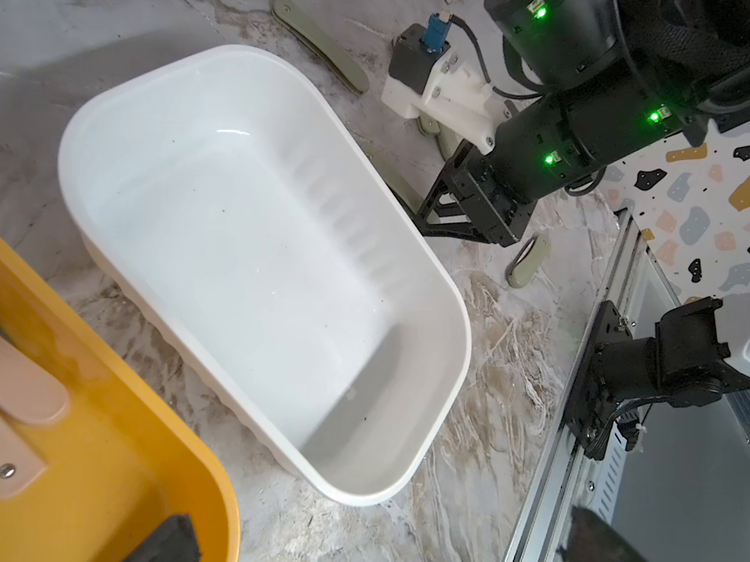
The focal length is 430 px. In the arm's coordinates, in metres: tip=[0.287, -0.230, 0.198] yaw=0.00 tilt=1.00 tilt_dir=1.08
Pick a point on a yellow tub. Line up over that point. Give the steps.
Yellow tub: at (201, 489)
Where the gripper would land: (218, 500)
Error right in the image ≈ -0.003 m
Error up in the image ≈ 0.004 m
Image right, in the arm's axes = (cos(yaw), sin(yaw)) = (cos(0.00), sin(0.00)) = (1.000, 0.000)
Image up, in the arm's axes = (-sin(yaw), cos(yaw)) = (0.000, 1.000)
Move = error right · image right + error up · image up = -0.003 · (1.000, 0.000) + 0.004 · (0.000, 1.000) = (-0.003, 0.004) m
Target = tip + move = (0.287, -0.230) + (-0.003, 0.004) = (0.284, -0.226) m
Length of the move = √((-0.003)² + 0.004²) = 0.005 m
Already lined up (within 0.02 m)? 0.005 < 0.02, so yes
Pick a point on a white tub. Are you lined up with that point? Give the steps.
White tub: at (454, 300)
Where the gripper would land: (218, 500)
Error right in the image ≈ 0.151 m
Error up in the image ≈ 0.115 m
Image right, in the arm's axes = (cos(yaw), sin(yaw)) = (cos(0.00), sin(0.00)) = (1.000, 0.000)
Image up, in the arm's axes = (-sin(yaw), cos(yaw)) = (0.000, 1.000)
Move = error right · image right + error up · image up = 0.151 · (1.000, 0.000) + 0.115 · (0.000, 1.000) = (0.151, 0.115) m
Target = tip + move = (0.287, -0.230) + (0.151, 0.115) = (0.438, -0.115) m
Length of the move = √(0.151² + 0.115²) = 0.190 m
Lined up (within 0.02 m)? 0.190 ≥ 0.02, so no
